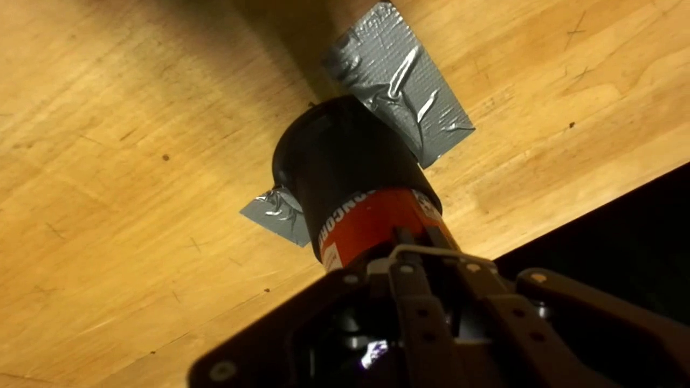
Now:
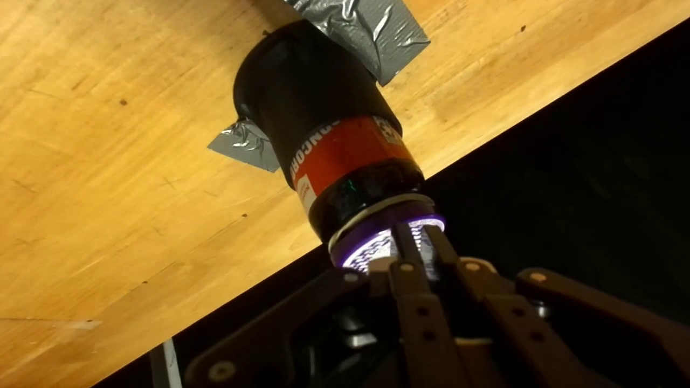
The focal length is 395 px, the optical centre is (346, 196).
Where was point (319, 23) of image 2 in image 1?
[364, 100]
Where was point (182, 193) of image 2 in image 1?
[207, 257]
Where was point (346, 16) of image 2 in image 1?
[391, 95]
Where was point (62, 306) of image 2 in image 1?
[63, 368]
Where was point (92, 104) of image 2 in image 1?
[136, 156]
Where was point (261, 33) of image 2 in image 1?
[307, 104]
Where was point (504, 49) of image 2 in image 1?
[552, 144]
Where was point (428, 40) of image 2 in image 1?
[472, 126]
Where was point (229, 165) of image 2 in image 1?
[259, 233]
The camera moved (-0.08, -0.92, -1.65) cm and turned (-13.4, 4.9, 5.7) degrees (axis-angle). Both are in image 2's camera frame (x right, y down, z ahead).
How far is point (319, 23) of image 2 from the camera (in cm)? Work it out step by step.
In image 1: (364, 100)
Lens distortion: small
Corrected for the turn = (364, 100) rotated by (13.4, -4.9, -5.7) degrees = (315, -6)
Shift in y = -6 − 23 = -29 px
Pixels from centre = -6 − 196 = -202 px
Depth = (focal length × move down − pixels from centre × move ahead) / shift = (395 × (-0.92) − (-202) × (-1.65)) / (-29) = (-363.4 − 333.3) / (-29) = -696.7 / (-29) = 24.0 cm
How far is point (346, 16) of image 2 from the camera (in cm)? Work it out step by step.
In image 1: (391, 95)
Lens distortion: small
Corrected for the turn = (391, 95) rotated by (13.4, -4.9, -5.7) degrees = (344, -14)
Shift in y = -14 − 16 = -30 px
Pixels from centre = -14 − 196 = -210 px
Depth = (focal length × move down − pixels from centre × move ahead) / shift = (395 × (-0.92) − (-210) × (-1.65)) / (-30) = (-363.4 − 346.5) / (-30) = -709.9 / (-30) = 23.7 cm
